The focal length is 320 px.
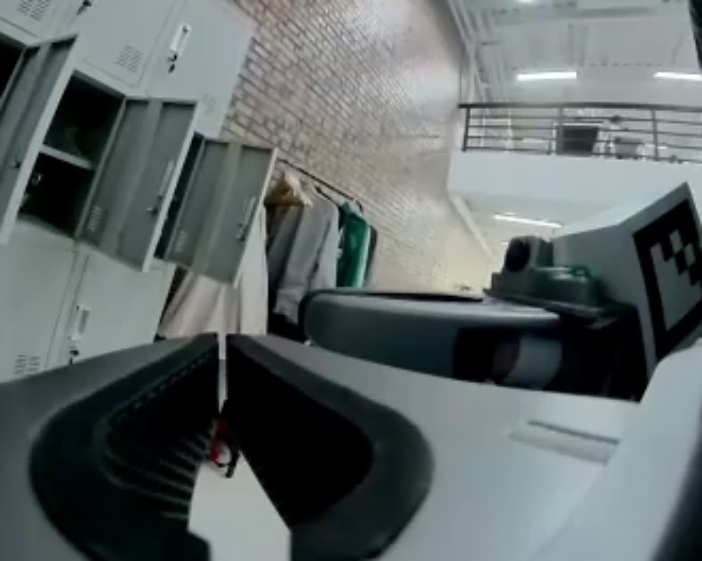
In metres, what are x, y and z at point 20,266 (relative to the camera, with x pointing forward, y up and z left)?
(0.544, -0.029, 0.811)

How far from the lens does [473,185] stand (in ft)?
12.667

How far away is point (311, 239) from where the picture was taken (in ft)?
5.384

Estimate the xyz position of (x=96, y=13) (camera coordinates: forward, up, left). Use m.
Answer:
(0.449, 0.672, 0.612)

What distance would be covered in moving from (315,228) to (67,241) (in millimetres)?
1173

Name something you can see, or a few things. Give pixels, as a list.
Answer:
- lockers (45, 141)

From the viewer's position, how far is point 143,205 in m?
0.666

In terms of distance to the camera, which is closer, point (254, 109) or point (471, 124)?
point (254, 109)

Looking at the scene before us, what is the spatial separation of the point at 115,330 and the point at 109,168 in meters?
0.534

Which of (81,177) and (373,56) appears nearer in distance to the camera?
(81,177)

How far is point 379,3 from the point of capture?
199.5 centimetres

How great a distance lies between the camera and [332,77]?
180.7cm

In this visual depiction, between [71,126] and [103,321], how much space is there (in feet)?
2.119

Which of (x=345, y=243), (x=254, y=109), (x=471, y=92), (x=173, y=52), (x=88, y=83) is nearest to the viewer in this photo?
(x=88, y=83)

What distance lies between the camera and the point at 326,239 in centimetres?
167.1

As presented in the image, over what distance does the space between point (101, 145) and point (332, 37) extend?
1.681 m

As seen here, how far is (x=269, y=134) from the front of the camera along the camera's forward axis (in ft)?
5.057

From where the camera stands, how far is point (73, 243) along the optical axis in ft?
2.137
